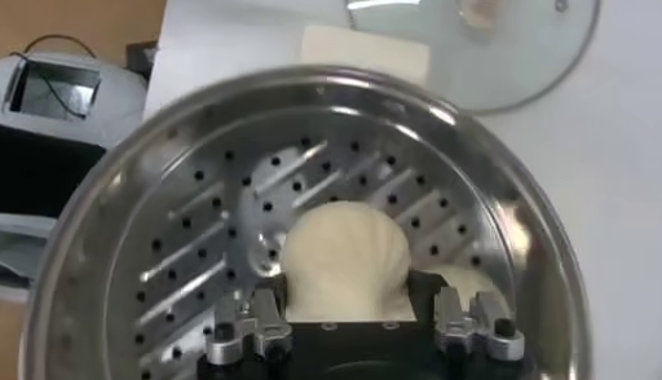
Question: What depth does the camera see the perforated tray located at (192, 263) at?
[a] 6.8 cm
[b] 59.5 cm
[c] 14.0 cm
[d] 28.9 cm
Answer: d

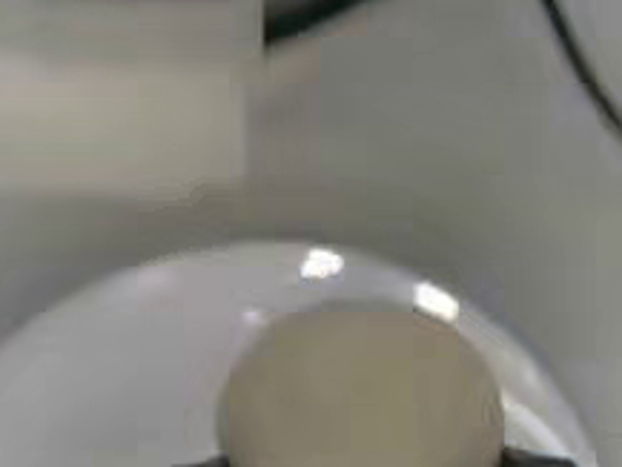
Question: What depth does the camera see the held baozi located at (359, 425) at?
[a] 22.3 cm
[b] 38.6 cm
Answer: a

